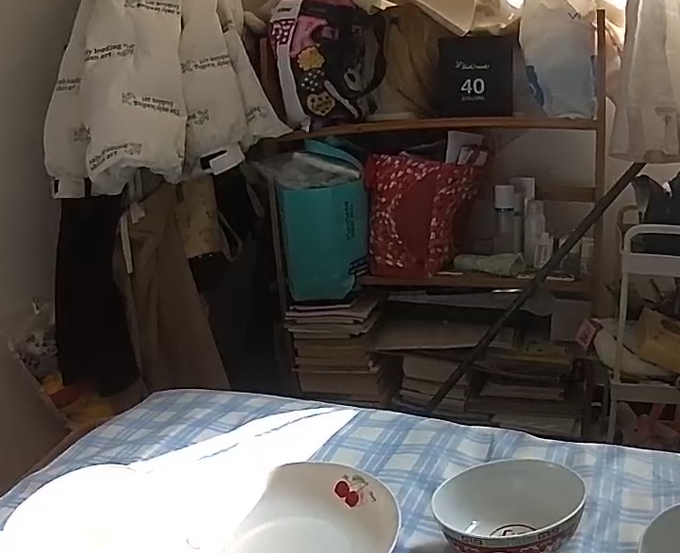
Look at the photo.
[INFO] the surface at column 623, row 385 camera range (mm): 900
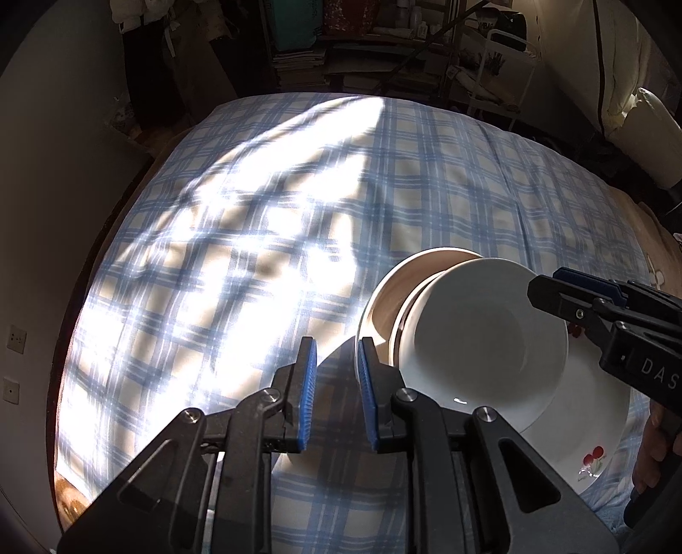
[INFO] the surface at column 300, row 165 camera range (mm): 283
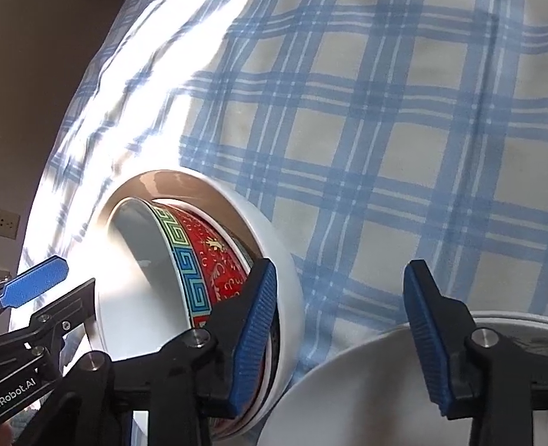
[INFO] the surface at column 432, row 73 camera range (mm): 157
